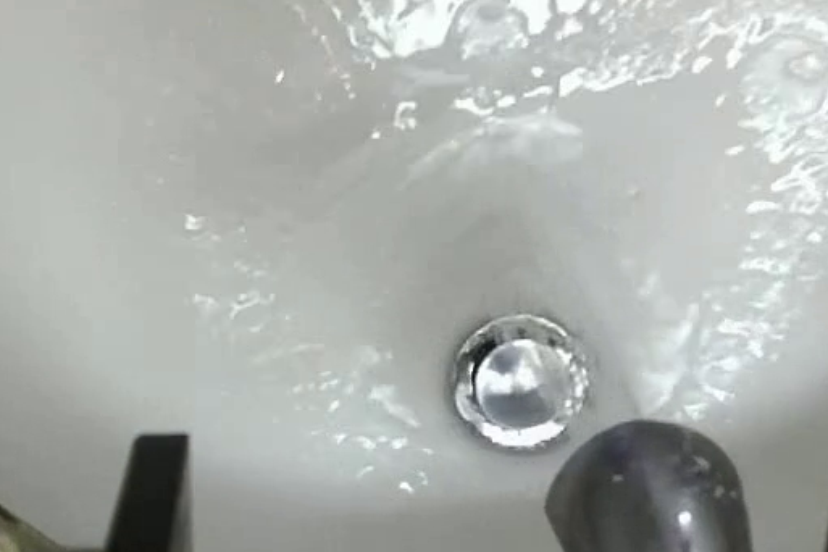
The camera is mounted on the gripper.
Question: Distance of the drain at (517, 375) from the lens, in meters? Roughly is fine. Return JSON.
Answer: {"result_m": 0.32}

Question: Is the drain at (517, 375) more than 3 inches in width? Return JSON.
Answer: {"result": false}

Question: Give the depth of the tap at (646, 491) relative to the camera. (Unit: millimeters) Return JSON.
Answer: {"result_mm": 248}

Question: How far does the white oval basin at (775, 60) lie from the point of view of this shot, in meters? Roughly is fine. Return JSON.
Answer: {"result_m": 0.30}

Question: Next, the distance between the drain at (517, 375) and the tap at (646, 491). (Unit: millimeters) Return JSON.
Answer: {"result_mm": 77}

